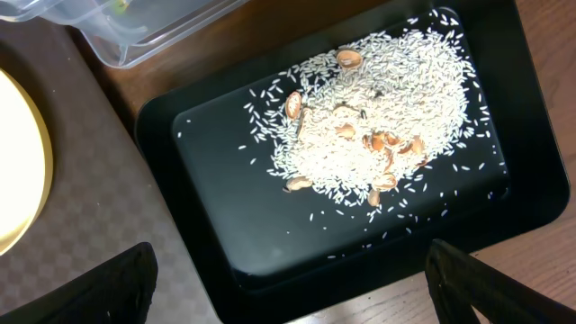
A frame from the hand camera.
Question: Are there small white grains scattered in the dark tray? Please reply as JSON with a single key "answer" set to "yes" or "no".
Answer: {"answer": "yes"}

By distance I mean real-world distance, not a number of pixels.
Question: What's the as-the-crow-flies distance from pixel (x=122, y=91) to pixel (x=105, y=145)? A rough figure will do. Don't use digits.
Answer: Five centimetres.

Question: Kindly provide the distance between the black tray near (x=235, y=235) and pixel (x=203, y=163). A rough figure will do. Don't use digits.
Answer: Seven centimetres.

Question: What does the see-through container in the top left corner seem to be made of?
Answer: It seems to be made of clear plastic.

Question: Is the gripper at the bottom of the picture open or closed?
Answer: The gripper is open.

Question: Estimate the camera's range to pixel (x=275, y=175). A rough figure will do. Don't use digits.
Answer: Twenty-four centimetres.

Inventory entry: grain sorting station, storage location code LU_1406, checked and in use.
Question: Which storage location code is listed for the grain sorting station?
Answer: The storage location code listed is LU_1406.

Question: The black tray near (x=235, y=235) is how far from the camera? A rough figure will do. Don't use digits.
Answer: Twenty-five centimetres.

